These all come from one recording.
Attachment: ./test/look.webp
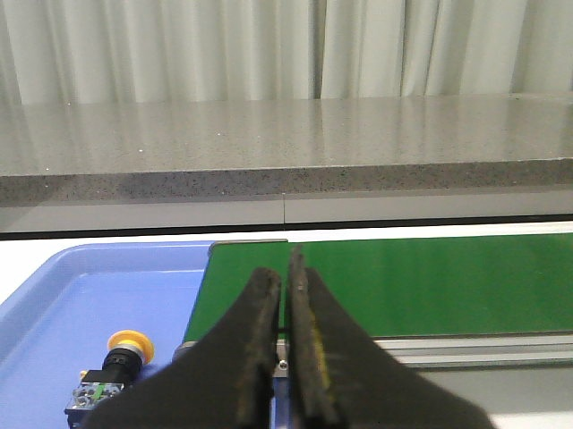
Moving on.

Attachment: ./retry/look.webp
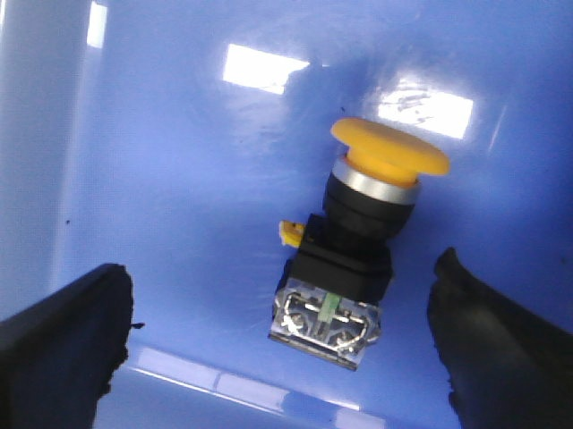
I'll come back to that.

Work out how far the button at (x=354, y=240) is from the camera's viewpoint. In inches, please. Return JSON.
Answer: {"estimate_in": 5.4}
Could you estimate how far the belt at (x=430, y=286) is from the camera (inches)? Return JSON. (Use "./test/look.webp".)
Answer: {"estimate_in": 14.4}
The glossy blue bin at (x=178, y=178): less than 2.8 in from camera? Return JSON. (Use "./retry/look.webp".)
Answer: {"estimate": false}
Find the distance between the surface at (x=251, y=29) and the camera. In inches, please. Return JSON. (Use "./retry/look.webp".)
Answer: {"estimate_in": 6.0}
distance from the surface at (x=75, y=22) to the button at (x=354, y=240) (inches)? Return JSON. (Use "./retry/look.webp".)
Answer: {"estimate_in": 4.8}
